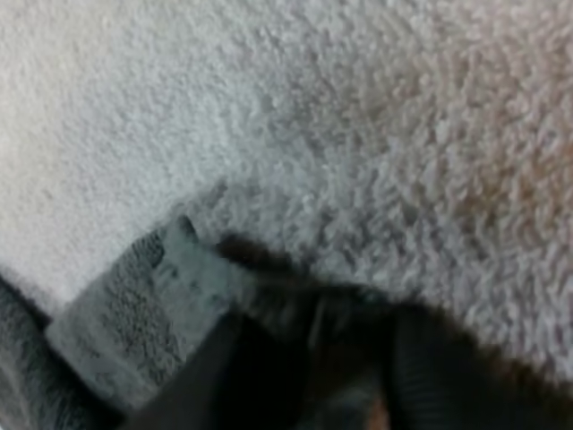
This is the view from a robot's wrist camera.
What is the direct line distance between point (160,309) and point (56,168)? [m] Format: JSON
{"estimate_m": 0.085}
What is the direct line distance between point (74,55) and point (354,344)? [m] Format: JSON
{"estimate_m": 0.127}
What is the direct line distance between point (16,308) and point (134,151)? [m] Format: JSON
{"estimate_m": 0.121}
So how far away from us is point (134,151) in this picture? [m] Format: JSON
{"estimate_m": 0.165}
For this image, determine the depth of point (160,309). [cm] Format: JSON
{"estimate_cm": 15.0}
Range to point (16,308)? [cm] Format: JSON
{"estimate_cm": 24.1}
